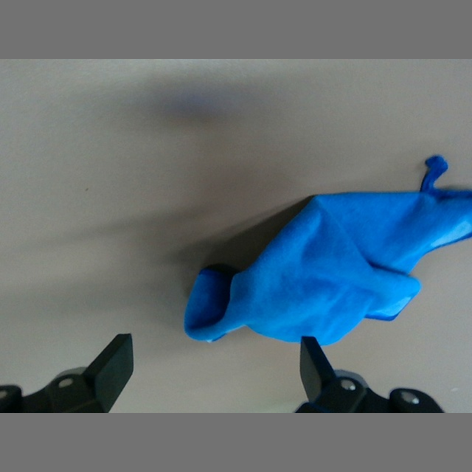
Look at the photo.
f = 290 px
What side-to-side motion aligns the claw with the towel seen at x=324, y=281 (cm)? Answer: 7.7 to the right
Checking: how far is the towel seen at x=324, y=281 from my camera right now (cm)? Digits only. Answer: 21.5
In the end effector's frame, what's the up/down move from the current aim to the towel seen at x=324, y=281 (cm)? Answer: 2.0 up
